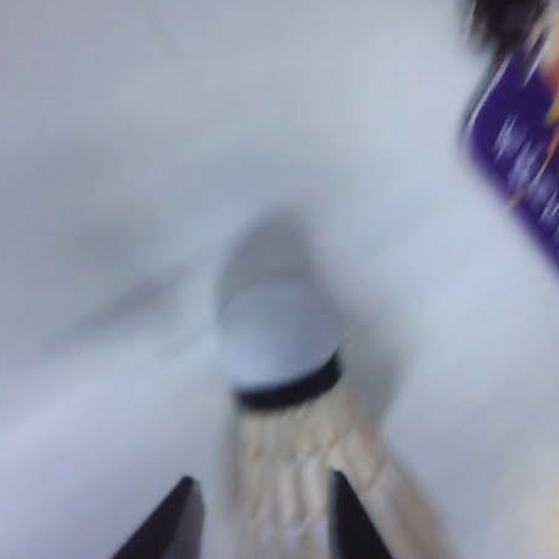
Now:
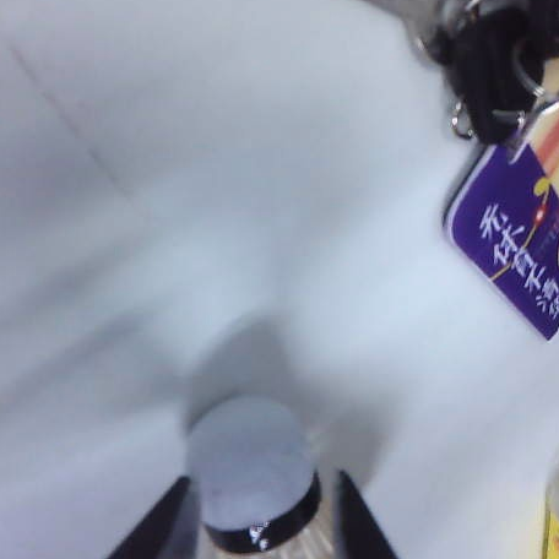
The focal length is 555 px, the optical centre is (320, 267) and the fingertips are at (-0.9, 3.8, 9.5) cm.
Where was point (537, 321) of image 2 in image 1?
[556, 260]
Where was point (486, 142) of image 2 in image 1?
[502, 53]
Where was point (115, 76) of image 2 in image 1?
out of view
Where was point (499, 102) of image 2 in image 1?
out of view
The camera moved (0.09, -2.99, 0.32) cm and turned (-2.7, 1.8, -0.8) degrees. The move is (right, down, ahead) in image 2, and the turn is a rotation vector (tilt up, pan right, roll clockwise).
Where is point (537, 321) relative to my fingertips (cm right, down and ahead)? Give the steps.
Same point in image 1: (556, 260)
Lens distortion: small
Without the rotation = (556, 260) rotated by (2.7, -1.8, 0.8) degrees = (536, 237)
Disparity in y = 237 - 321 = -84 px
Pixels from centre = 237 - 267 = -30 px
Depth = (focal length × move down - pixels from centre × move ahead) / disparity = (555 × (-2.99) - (-30) × 0.32) / (-84) = (-1659.45 - (-9.6)) / (-84) = -1649.85 / (-84) = 19.6 cm
Right of the camera = (x - centre x) × depth / focal length = (537 - 320) × 19.6 / 555 = 7.7 cm
Down from the camera = (y - centre y) × depth / focal length = (321 - 267) × 19.6 / 555 = 1.9 cm
From the fingertips = (right, down, depth) - fingertips = (7.7, 1.9, 19.6) - (-0.9, 3.8, 9.5) = (8.6, -1.9, 10.1) cm
Between the fingers? no
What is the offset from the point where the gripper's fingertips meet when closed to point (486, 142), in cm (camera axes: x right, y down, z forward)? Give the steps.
Same point in image 1: (502, 53)
Lens distortion: small
Without the rotation = (502, 53) rotated by (2.7, -1.8, 0.8) degrees = (489, 27)
Disparity in y = 27 - 142 = -115 px
Pixels from centre = 27 - 267 = -240 px
Depth = (focal length × move down - pixels from centre × move ahead) / disparity = (555 × (-2.99) - (-240) × 0.32) / (-115) = (-1659.45 - (-76.8)) / (-115) = -1582.65 / (-115) = 13.8 cm
Right of the camera = (x - centre x) × depth / focal length = (486 - 320) × 13.8 / 555 = 4.1 cm
Down from the camera = (y - centre y) × depth / focal length = (142 - 267) × 13.8 / 555 = -3.1 cm
From the fingertips = (right, down, depth) - fingertips = (4.1, -3.1, 13.8) - (-0.9, 3.8, 9.5) = (5.0, -6.9, 4.3) cm
Between the fingers? no
